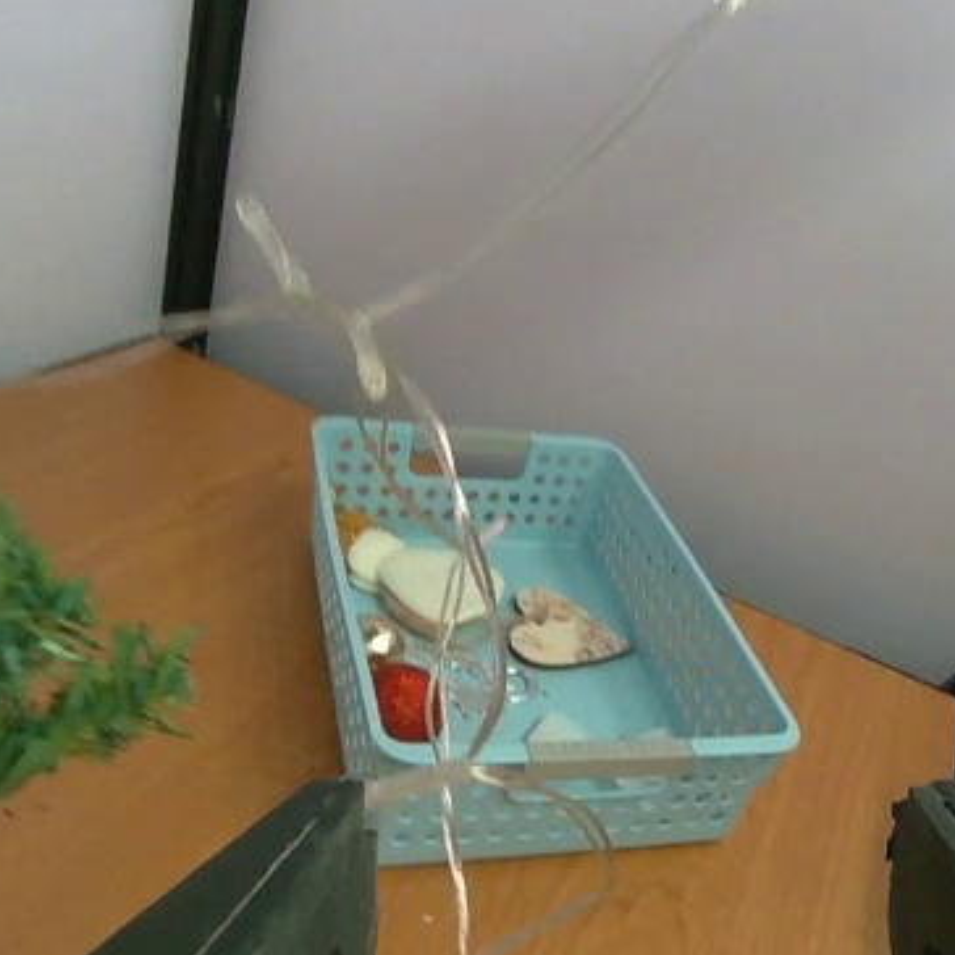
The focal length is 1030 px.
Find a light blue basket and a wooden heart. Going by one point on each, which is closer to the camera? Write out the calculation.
Light blue basket: at (591, 536), depth ≈ 72.7 cm
Wooden heart: at (562, 636), depth ≈ 63.9 cm
Comparison: 63.9 < 72.7
Answer: wooden heart
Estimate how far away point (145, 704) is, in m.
0.237
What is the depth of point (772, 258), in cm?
73.0
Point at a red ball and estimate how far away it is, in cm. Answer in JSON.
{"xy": [400, 683], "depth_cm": 50.4}
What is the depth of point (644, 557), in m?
0.660
